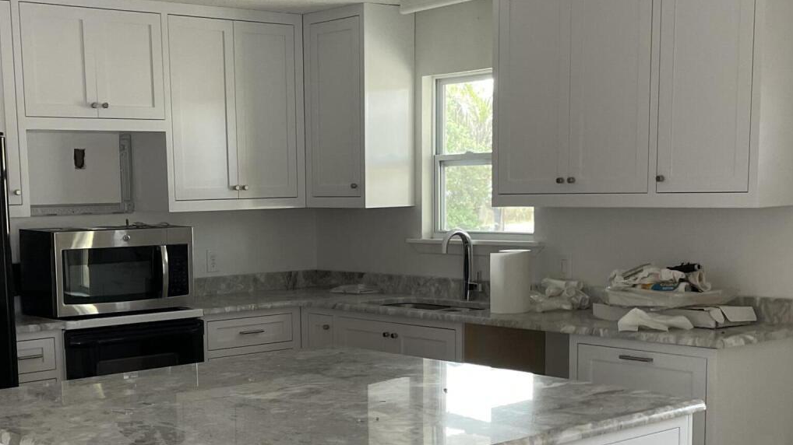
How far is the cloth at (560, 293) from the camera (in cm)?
539.4
